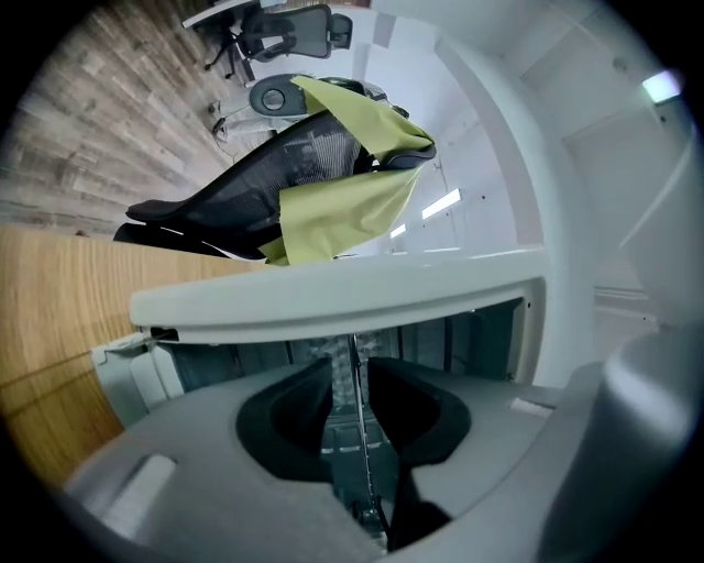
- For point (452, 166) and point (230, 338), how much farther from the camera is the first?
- around 2.31 m
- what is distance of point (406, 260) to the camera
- around 0.06 m
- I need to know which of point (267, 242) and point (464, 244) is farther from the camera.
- point (464, 244)
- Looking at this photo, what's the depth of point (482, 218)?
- around 2.20 m
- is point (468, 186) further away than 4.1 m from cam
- nope
